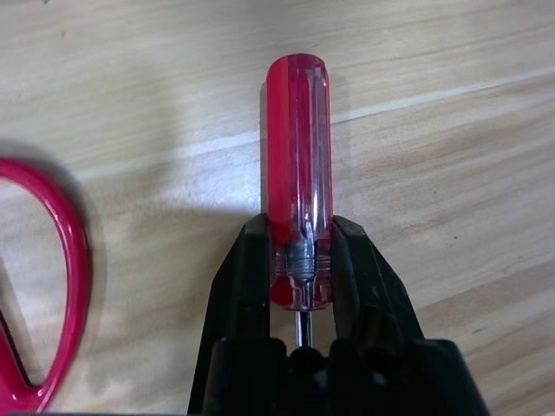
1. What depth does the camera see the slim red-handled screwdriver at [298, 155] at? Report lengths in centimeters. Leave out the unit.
11.2
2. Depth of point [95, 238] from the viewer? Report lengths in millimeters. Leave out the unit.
118
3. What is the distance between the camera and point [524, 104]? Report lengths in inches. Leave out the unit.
5.8
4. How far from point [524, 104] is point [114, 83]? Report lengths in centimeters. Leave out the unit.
16.9
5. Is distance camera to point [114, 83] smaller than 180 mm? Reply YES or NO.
YES
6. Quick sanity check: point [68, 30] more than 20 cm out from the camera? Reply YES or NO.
NO
